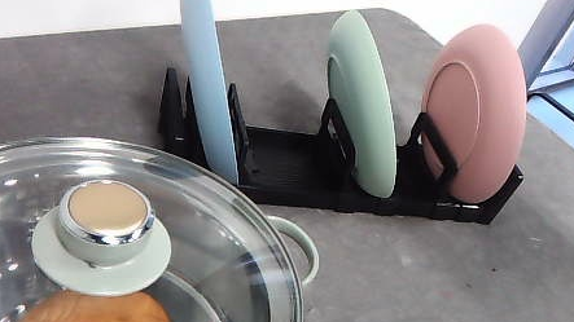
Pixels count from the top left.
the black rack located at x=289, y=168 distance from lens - 0.686 meters.
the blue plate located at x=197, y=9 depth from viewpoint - 0.497 meters.
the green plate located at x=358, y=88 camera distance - 0.567 meters.
